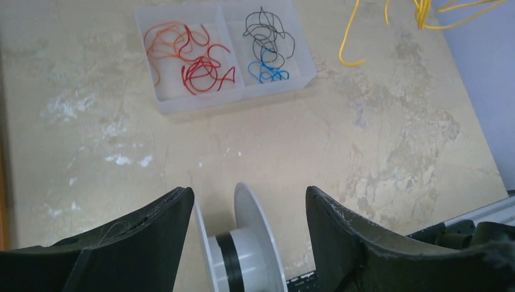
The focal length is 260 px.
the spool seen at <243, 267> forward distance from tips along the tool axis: 0.7 inches.
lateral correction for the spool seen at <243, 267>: Left.
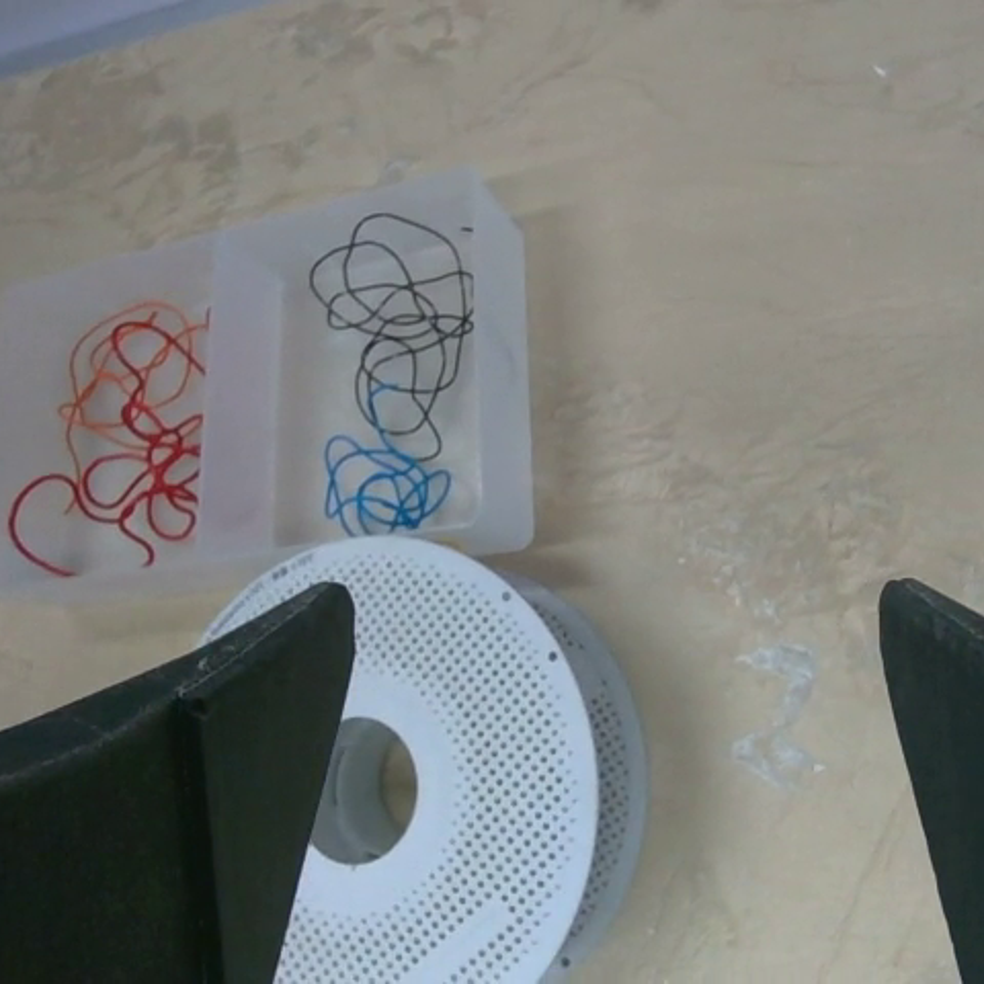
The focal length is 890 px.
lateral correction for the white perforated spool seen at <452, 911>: Left.
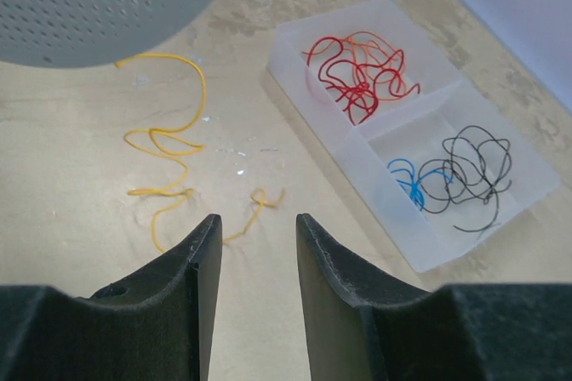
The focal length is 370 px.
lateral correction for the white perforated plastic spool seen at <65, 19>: Left.
